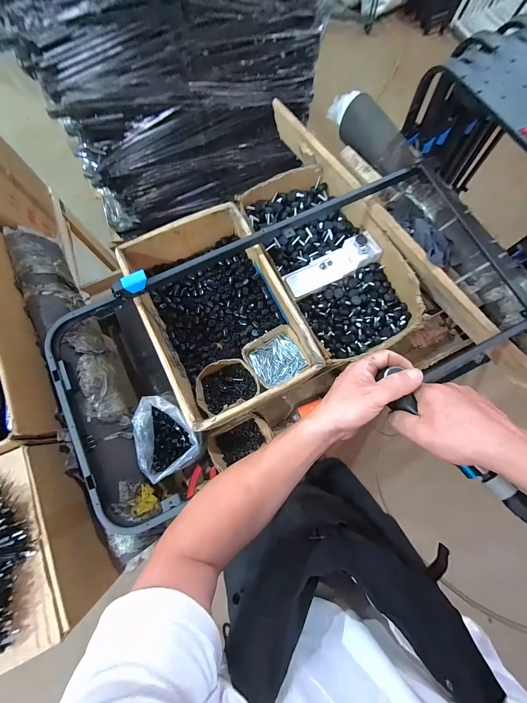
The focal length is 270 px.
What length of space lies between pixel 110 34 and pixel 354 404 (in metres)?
1.26

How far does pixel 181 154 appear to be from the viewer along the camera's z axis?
3.888 feet

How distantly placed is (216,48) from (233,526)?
4.557ft

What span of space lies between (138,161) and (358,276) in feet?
3.51

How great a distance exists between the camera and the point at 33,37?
2.450 feet

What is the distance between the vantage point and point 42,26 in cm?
73.4

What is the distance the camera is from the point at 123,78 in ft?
2.93

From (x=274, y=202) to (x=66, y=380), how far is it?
76.5cm

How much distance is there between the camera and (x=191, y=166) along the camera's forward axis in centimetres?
125.7

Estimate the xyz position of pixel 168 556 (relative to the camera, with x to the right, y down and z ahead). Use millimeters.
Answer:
(-107, 232, 300)

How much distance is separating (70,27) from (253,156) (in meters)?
0.74

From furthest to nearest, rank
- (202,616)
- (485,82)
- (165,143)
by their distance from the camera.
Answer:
(165,143) → (485,82) → (202,616)

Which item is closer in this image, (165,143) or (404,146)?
(404,146)

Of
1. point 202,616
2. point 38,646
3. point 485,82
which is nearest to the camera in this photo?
point 202,616

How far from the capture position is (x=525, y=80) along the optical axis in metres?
0.57

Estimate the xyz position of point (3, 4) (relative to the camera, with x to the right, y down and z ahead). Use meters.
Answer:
(-0.677, -0.903, 0.692)

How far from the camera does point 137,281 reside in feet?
1.96

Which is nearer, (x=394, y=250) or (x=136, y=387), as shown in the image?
(x=394, y=250)

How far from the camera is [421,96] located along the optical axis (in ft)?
2.24

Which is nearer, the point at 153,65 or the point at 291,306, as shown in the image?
the point at 291,306

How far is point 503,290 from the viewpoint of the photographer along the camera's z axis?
0.66 m

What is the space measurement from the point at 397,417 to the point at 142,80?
1313 mm

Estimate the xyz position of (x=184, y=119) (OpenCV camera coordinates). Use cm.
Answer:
(-31.9, -93.2, 106.9)
